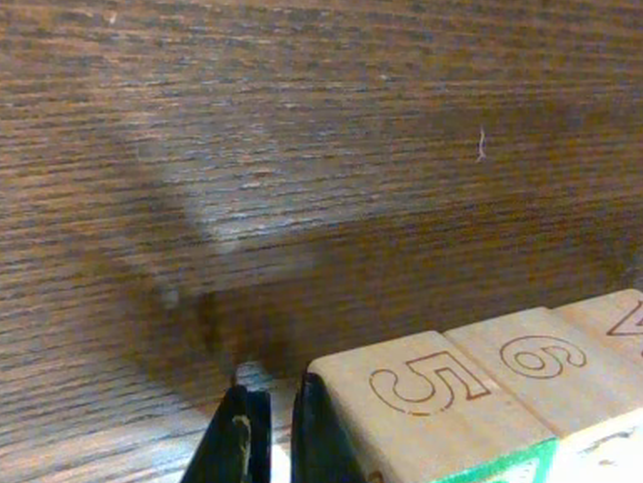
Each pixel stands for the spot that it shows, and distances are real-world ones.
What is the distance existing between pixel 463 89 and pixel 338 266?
0.120ft

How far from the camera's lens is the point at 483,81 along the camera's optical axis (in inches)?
3.72

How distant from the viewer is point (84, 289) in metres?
0.076

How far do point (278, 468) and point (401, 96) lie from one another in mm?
75

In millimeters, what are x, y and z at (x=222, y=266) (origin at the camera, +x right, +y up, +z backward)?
(-16, -4, -85)

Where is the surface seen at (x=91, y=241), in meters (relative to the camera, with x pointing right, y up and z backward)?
(-0.033, 0.000, -0.074)

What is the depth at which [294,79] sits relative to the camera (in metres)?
0.078

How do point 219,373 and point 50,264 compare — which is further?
point 219,373

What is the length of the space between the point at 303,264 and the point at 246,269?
0.034 feet

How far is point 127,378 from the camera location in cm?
8.6

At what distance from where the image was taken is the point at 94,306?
0.078 m

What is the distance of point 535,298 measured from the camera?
127 millimetres

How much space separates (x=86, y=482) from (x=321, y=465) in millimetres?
47

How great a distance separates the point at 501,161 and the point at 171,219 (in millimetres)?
62

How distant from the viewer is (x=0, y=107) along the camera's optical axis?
0.201 feet

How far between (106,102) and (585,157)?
0.307ft

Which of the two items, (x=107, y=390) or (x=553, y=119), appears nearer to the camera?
(x=107, y=390)

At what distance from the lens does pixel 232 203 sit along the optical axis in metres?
0.082

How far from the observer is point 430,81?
89 mm

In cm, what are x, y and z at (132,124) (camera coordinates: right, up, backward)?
(-2.5, 1.6, -7.0)
